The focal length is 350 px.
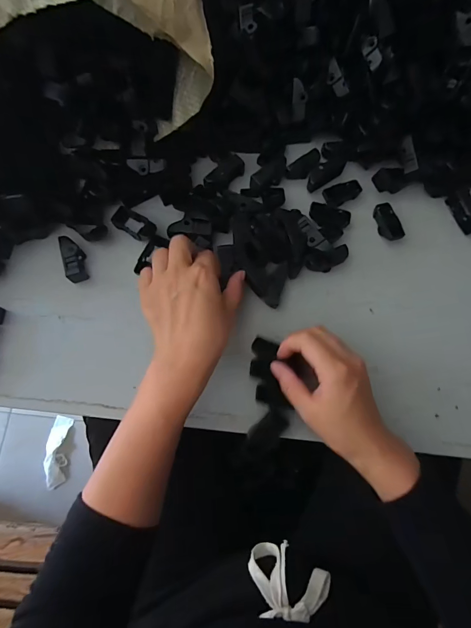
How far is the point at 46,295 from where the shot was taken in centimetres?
37.9

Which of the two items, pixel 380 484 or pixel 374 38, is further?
pixel 374 38

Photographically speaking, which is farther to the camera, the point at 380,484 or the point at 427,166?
the point at 427,166

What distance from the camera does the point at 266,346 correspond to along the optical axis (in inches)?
13.23

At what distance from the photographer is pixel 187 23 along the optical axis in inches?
12.00

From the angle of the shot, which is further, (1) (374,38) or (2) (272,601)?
(1) (374,38)

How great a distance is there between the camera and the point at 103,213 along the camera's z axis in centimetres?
38.7

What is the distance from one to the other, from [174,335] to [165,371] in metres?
0.030

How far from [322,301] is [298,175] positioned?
0.154 metres

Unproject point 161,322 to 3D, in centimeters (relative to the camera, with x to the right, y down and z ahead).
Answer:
(-6.4, 0.7, 30.4)

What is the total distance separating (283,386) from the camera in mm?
315

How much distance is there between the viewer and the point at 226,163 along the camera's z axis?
406 millimetres

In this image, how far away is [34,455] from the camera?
0.889m

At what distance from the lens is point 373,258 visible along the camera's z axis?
1.278 ft

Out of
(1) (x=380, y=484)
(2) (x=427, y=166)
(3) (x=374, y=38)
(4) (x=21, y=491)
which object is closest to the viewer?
(1) (x=380, y=484)

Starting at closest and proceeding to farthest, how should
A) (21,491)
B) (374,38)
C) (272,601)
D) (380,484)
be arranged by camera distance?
(380,484), (272,601), (374,38), (21,491)

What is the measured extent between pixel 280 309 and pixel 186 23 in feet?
0.899

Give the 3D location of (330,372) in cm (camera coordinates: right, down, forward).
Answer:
(7.7, 4.7, 28.4)

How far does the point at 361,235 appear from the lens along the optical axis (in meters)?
0.396

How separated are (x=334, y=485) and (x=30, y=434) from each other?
0.794m

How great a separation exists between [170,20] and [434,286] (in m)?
0.358

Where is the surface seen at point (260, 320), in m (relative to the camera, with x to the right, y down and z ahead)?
(0.026, 0.007, 0.368)

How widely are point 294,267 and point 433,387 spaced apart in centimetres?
18.9
